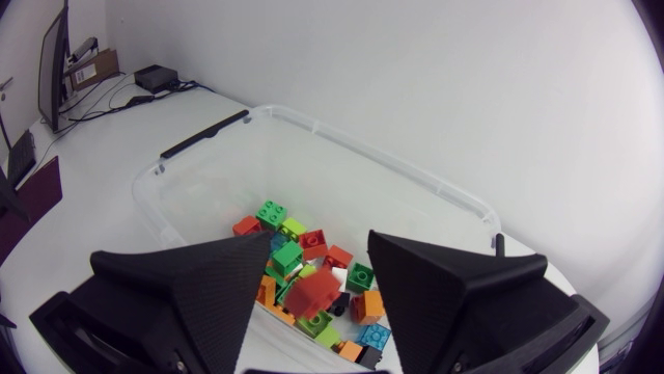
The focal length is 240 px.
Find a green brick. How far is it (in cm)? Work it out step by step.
Pixel: (271, 214)
Opposite edges: (260, 209), (281, 222)
Size in pixels = √((281 − 260)² + (222 − 209)²) = 25 px
True size ≈ 3.3 cm
Depth = focal length × true size / size in pixels = 240 × 3.3 / 25 = 31.7 cm
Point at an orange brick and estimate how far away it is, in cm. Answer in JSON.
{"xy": [349, 348], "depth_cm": 19.9}
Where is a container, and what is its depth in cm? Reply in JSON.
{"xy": [280, 157], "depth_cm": 28.2}
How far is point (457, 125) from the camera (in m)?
0.390
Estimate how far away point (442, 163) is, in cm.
44.2
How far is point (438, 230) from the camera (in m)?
0.215
